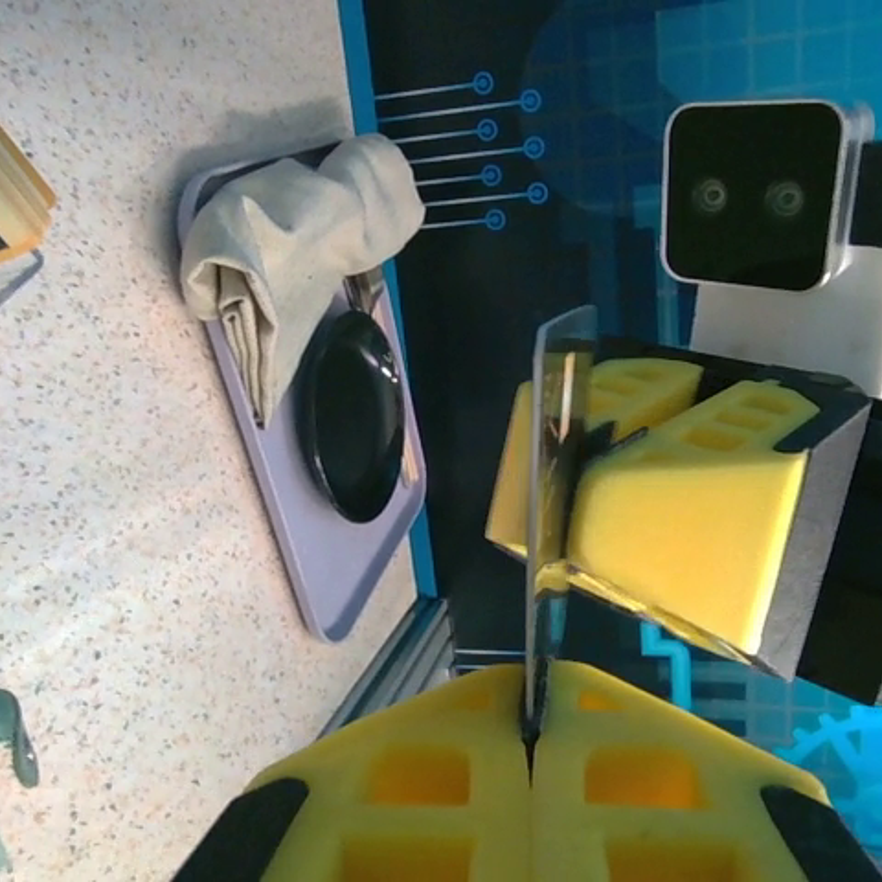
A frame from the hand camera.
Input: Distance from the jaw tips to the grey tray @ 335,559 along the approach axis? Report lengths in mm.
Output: About 334 millimetres along the axis.
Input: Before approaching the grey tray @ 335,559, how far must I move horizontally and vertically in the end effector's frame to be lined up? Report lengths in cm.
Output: Shift 13.7 centimetres left and 22.6 centimetres down.
